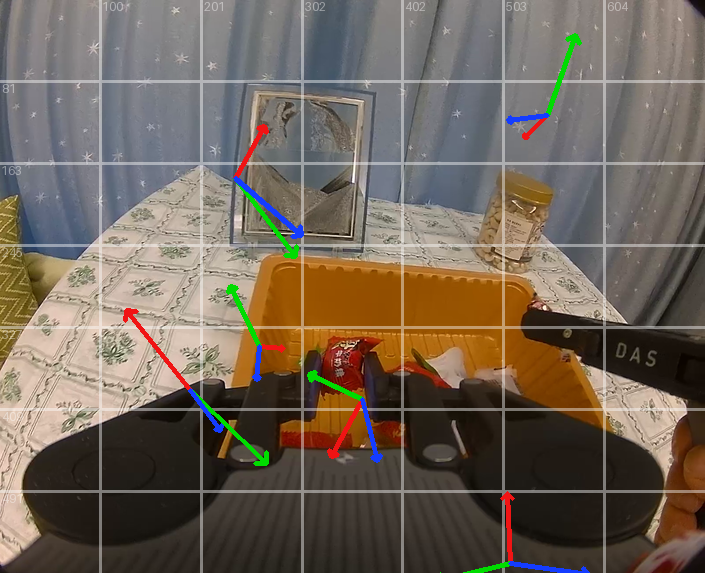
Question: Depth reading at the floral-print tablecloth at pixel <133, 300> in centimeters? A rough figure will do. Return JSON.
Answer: {"value_cm": 30}

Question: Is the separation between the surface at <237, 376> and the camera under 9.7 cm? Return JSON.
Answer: {"value": false}

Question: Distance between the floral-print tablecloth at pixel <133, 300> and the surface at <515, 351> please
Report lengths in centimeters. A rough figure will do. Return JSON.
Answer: {"value_cm": 40}

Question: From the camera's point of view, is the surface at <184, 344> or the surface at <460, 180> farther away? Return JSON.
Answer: {"value": "surface at <460, 180>"}

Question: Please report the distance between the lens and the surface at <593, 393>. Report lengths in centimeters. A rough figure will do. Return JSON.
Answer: {"value_cm": 20}

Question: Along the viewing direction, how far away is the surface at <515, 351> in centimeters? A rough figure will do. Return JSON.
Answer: {"value_cm": 30}

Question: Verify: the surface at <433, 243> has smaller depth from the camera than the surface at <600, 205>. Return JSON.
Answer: {"value": true}

